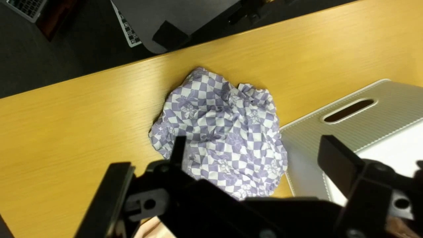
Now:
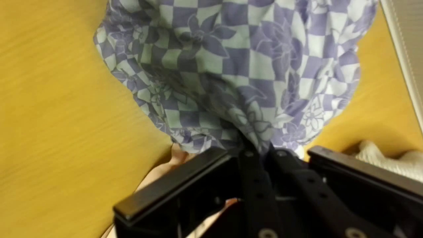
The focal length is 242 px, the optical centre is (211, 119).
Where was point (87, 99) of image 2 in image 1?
hidden
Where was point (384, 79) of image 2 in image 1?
[281, 192]
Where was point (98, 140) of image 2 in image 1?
hidden
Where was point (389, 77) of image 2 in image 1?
[283, 192]
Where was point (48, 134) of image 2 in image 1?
[87, 199]
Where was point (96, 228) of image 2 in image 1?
out of view
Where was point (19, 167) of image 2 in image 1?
[65, 214]
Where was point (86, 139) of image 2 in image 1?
hidden
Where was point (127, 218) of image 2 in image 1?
on the gripper
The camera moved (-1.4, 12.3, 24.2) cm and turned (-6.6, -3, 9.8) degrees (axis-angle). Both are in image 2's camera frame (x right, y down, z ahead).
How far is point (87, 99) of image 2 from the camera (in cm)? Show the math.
In image 1: hidden, so can't triangulate
Estimated depth ≈ 26.2 cm
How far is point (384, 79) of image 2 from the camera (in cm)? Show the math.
In image 1: (281, 192)
Lens distortion: small
Corrected for the turn = (281, 192) rotated by (6.6, 3, -9.8) degrees = (302, 150)
Shift in x = 302 − 384 = -82 px
Pixels from centre = 302 − 211 = 91 px
Depth = (focal length × move right − pixels from centre × move ahead) / shift = (242 × (-1.4) − 91 × 24.2) / (-82) = (-338.8 − 2202.2) / (-82) = -2541 / (-82) = 31.0 cm
